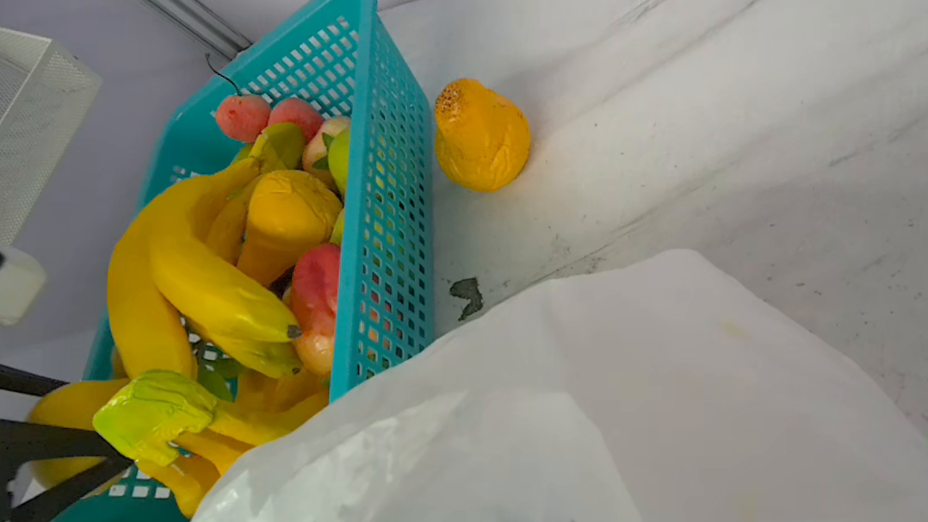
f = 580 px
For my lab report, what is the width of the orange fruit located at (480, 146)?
6.9 cm.
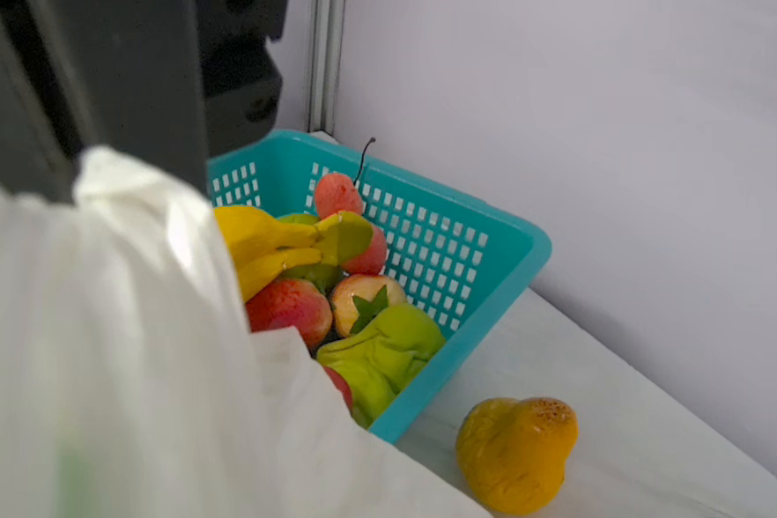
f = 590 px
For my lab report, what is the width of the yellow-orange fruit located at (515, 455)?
6.4 cm.
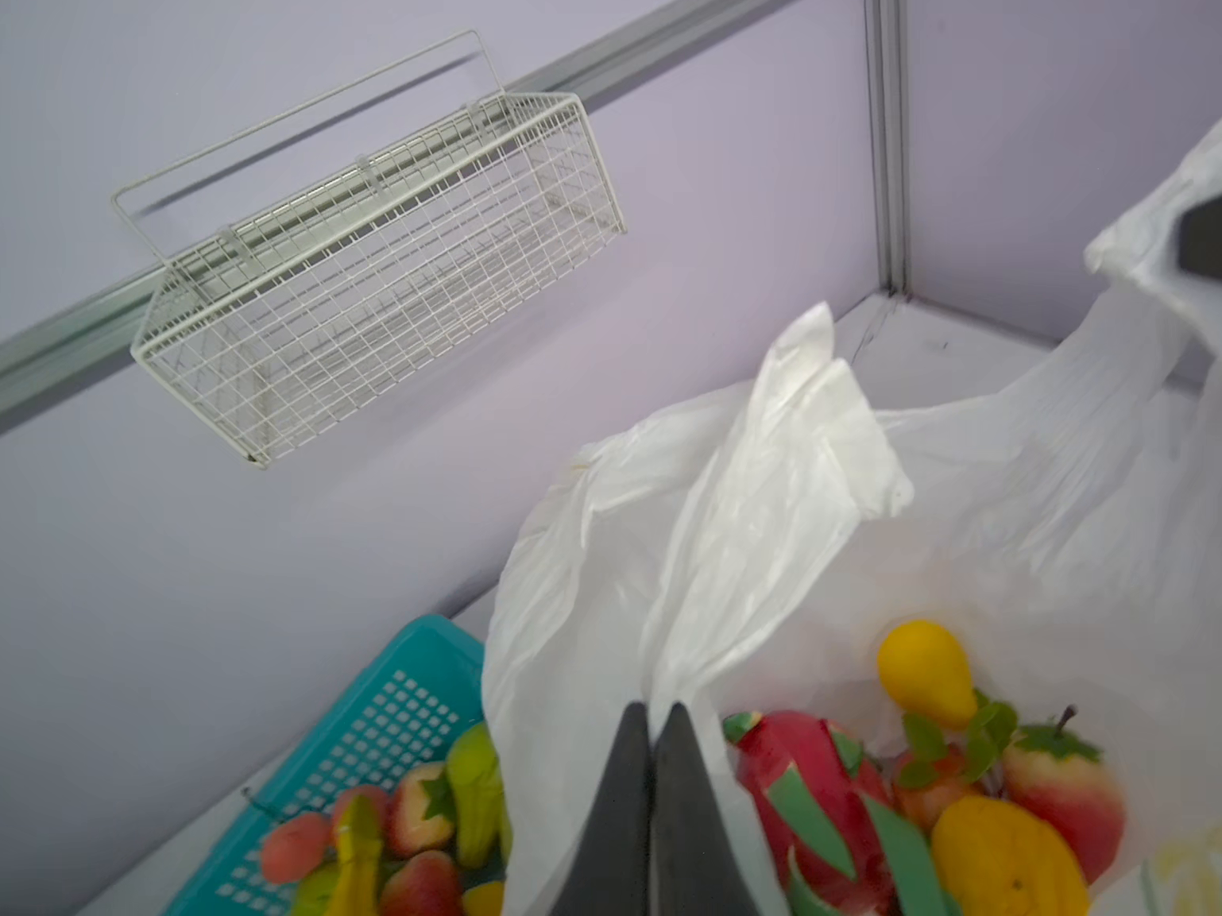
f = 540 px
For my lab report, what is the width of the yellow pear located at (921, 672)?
5.6 cm.
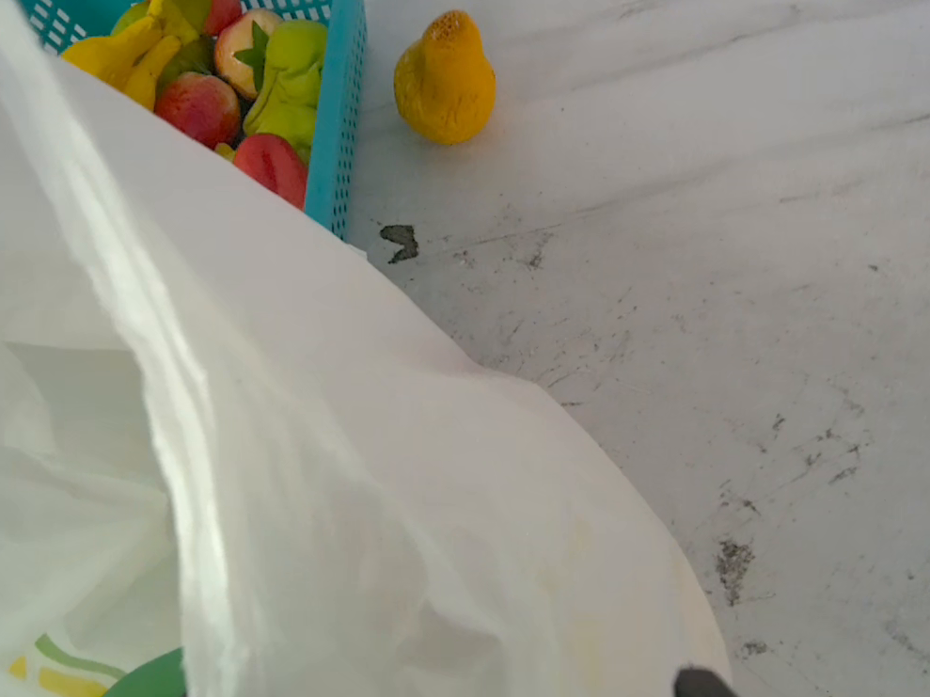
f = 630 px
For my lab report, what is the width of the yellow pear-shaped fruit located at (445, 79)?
6.2 cm.
